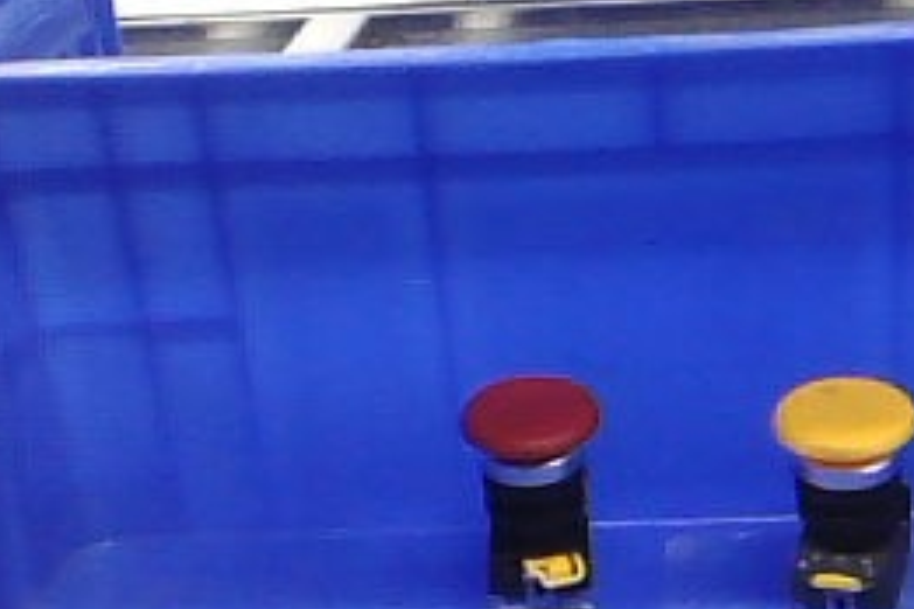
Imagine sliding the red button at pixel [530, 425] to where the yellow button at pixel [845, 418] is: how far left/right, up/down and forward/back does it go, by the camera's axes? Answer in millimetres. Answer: right: 85, up: 3, back: 14
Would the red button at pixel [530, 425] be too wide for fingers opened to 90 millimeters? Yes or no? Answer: no
